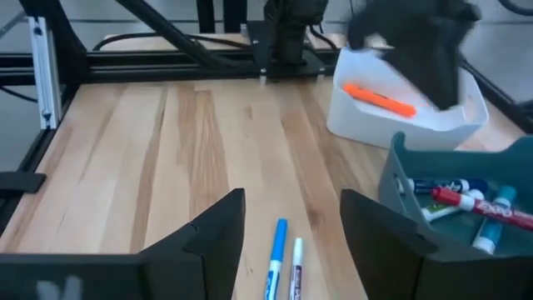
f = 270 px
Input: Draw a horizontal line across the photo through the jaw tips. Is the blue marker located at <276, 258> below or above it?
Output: The blue marker located at <276, 258> appears below the jaw tips in the photo.
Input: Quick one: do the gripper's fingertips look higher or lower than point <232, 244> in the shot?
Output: The gripper's fingertips are higher in the shot.
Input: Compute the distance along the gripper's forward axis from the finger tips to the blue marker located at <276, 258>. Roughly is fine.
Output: 12 cm in the pointing direction.
